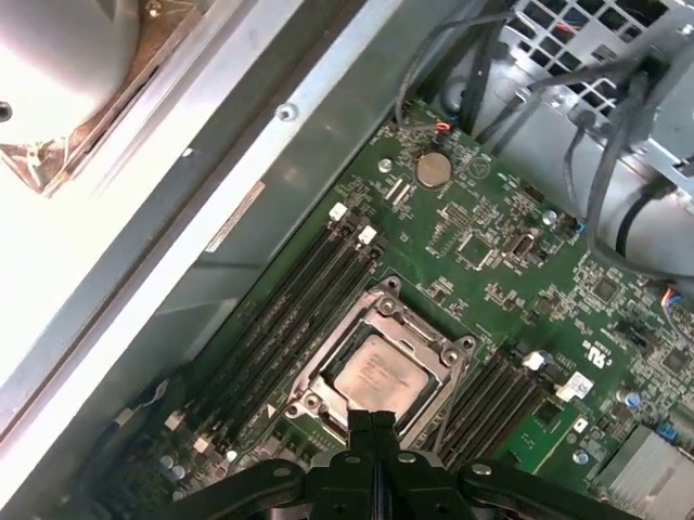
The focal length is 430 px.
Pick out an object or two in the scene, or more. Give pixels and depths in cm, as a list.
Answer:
- socket (325, 367): 24.8 cm
- cover plate (419, 330): 24.5 cm
- round coin battery (433, 168): 24.6 cm
- chip (378, 375): 24.3 cm

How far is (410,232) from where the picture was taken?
0.827ft

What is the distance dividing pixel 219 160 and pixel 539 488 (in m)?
0.11

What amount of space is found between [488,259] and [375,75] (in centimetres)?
12.6

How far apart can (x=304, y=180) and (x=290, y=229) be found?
51 millimetres

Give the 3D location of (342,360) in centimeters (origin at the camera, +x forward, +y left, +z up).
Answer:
(24.8, 0.1, -5.5)

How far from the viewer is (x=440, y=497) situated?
0.09 metres

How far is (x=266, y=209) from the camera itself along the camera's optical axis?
0.17 meters

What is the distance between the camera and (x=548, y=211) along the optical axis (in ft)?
0.82

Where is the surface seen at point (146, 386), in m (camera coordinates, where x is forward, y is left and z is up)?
(0.218, 0.101, -0.062)

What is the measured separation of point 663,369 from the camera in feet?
0.82

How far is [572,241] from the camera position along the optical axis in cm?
25.1

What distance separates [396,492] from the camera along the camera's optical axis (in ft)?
0.33

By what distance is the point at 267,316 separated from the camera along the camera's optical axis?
0.25 meters

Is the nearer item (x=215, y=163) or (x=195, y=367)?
(x=215, y=163)

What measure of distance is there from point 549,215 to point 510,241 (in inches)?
1.06

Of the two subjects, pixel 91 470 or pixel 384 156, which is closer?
pixel 91 470
